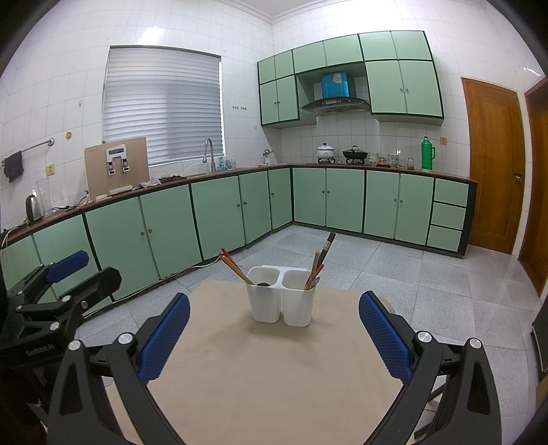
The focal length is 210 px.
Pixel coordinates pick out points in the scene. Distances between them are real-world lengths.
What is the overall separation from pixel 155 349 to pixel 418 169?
2.290 m

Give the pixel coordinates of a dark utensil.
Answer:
(327, 248)

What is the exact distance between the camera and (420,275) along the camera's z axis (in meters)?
1.357

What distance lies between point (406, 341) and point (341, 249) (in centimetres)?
197.5

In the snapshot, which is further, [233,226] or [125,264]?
[233,226]

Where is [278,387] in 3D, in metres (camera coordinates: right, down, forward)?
(0.007, 0.273, 0.299)

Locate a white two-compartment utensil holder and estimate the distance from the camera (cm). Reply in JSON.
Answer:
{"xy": [281, 301], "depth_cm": 44.0}

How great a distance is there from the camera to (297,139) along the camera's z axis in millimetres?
2855

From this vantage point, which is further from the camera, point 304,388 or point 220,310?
point 220,310

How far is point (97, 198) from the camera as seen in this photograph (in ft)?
3.408

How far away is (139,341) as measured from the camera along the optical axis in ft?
0.220

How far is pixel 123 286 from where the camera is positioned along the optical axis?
1210mm

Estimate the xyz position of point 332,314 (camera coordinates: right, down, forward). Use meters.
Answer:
(0.142, 0.198, 0.472)

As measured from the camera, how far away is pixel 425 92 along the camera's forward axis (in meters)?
1.259

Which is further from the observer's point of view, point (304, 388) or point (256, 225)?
point (256, 225)

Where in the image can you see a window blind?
(164, 106)

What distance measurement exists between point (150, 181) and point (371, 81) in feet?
7.424

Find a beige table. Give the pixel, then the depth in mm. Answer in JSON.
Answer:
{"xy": [267, 370], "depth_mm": 338}

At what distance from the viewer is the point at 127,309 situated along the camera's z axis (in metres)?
1.162

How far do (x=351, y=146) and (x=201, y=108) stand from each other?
1867 mm

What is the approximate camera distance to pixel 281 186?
7.882 feet
